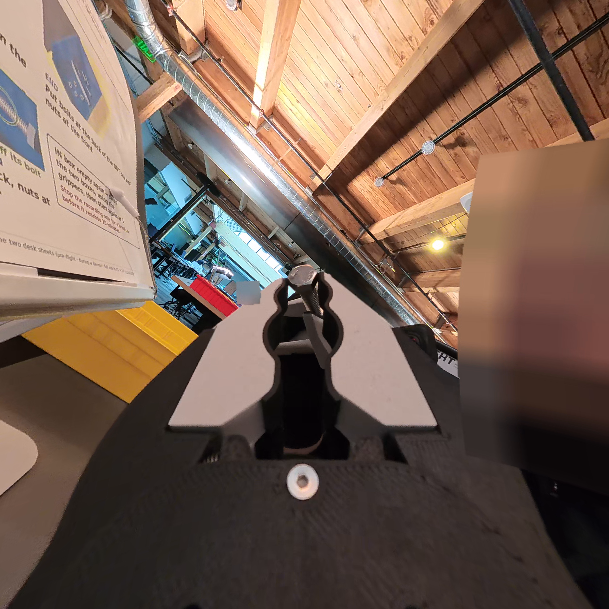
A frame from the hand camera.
Input: What distance separates the spot at pixel (50, 107) from the bolt @ (308, 290) in meters? Answer in a sentence.
Output: That's roughly 0.18 meters.
Input: What's the 3D distance the spot at pixel (399, 59) to the spot at pixel (599, 128) in meters? Tell me briefly.
Output: Roughly 1.61 meters in a straight line.
Input: In terms of distance from the camera, does the spot at pixel (578, 38) exceed the bolt @ (308, 290)?
Output: yep
Input: What's the distance to the spot at pixel (50, 107) from the camera position in meters? Answer in a sentence.
Output: Its depth is about 0.15 meters.
Input: please estimate depth for the spot at pixel (399, 59)
Measure in meters. Tell me briefly.
Output: 2.27 meters from the camera.
Input: Can you tell how far the spot at pixel (599, 128) is from the camera in meters? Tell me briefly.
Output: Looks like 1.78 meters.
